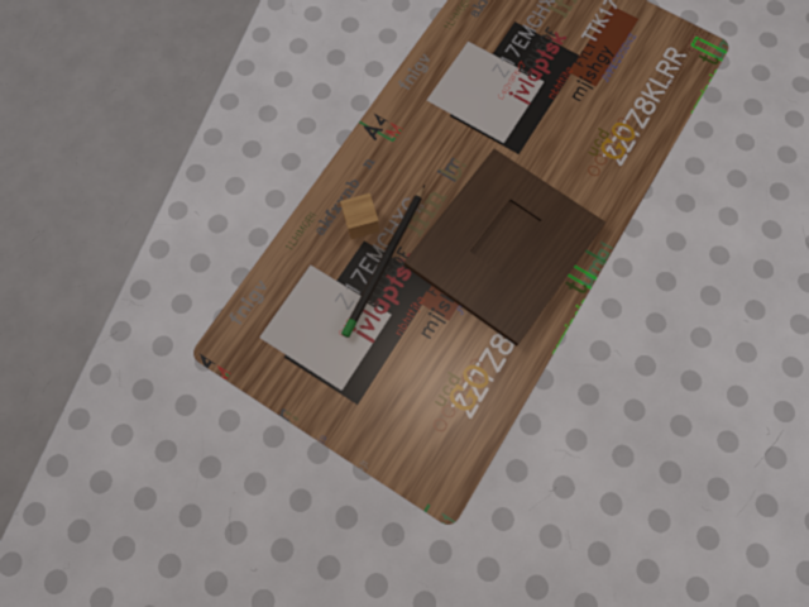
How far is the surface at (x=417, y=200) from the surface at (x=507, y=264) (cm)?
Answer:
8.9 cm
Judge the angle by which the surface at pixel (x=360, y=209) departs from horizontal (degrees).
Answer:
0°
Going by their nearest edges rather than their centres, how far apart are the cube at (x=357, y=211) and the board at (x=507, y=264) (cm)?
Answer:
3.3 cm
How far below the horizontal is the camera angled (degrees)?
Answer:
75°
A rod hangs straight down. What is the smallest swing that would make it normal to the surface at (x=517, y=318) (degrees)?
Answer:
0°
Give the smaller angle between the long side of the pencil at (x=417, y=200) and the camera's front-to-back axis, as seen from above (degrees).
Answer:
26°
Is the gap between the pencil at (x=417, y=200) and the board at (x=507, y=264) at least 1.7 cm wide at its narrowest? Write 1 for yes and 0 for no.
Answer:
0
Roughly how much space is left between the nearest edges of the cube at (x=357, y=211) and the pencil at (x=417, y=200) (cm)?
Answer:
1.2 cm
